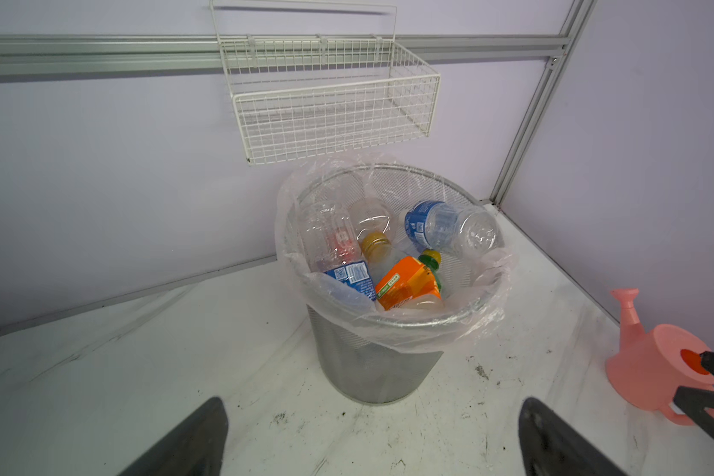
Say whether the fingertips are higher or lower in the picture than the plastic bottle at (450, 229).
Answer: lower
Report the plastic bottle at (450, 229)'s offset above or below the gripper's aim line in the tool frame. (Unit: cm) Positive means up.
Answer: -6.3
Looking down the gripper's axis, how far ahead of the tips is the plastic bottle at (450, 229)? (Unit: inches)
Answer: 11.8
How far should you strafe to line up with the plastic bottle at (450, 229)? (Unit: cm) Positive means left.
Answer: -10.5
